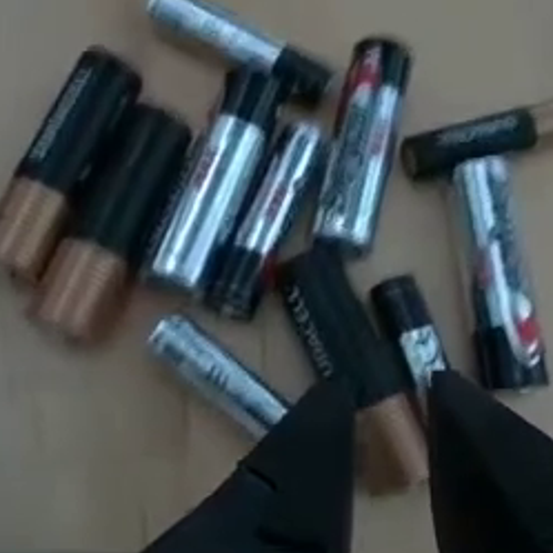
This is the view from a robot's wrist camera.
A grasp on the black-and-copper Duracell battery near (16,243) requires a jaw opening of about 11 millimetres.
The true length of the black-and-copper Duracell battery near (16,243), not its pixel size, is 48 millimetres.
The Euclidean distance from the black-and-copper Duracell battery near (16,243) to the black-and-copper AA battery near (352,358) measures 66 millimetres.
